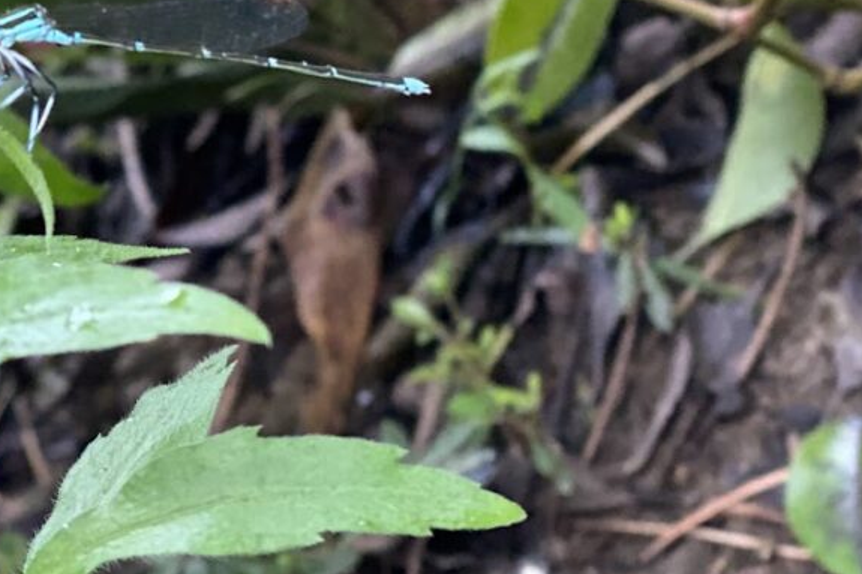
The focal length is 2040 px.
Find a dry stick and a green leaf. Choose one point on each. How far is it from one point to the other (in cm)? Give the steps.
Dry stick: at (702, 535), depth ≈ 29.8 cm
Green leaf: at (215, 502), depth ≈ 18.2 cm
Gap across the image ≈ 7.8 cm
Depth gap = 29.8 − 18.2 = 11.6 cm
Total distance = √(gap across the image² + depth gap²) = √(7.8² + 11.6²) = 14.0 cm
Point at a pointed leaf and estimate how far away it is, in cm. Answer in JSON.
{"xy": [5, 315], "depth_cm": 17.1}
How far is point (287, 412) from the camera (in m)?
0.344
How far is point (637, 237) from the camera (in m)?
0.324
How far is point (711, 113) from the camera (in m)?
0.335
